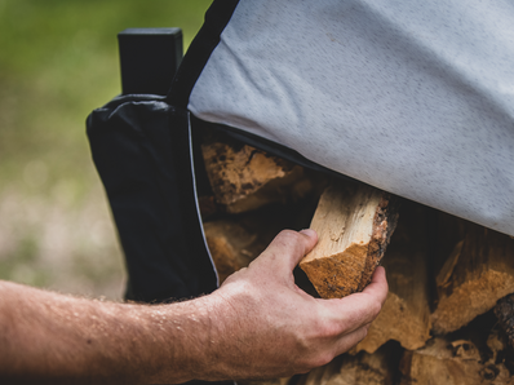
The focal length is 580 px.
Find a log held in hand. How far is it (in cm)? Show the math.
Location: (349, 238)
Edges: (324, 297), (370, 187)
Size in pixels = √((370 - 324)² + (297 - 187)²) = 119 px
True size ≈ 10.5 cm
Distance from the camera = focal length · true size / size in pixels = 580 · 10.5 / 119 = 51.2 cm
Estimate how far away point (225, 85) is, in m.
0.521
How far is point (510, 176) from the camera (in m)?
0.472
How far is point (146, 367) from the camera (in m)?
0.450
